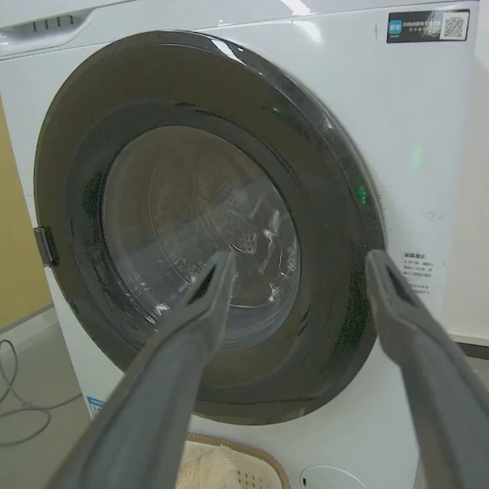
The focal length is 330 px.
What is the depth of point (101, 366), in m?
0.587
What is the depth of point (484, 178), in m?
0.747
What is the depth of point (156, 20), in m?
0.357
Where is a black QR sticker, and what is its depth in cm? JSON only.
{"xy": [428, 25], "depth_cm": 28.3}
